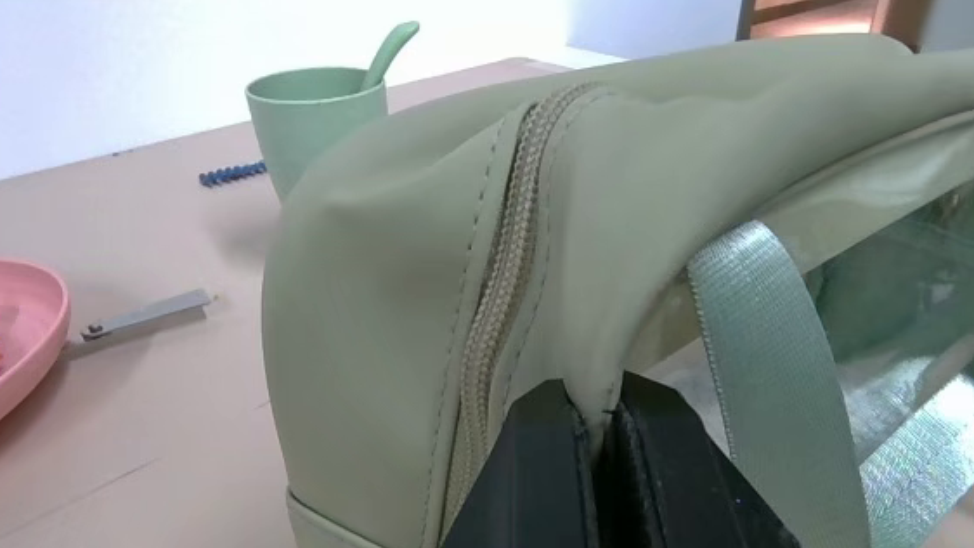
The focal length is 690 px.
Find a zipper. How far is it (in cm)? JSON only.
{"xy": [515, 240], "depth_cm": 10.8}
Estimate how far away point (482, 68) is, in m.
0.82
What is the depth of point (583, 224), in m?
0.10
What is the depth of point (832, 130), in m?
0.11
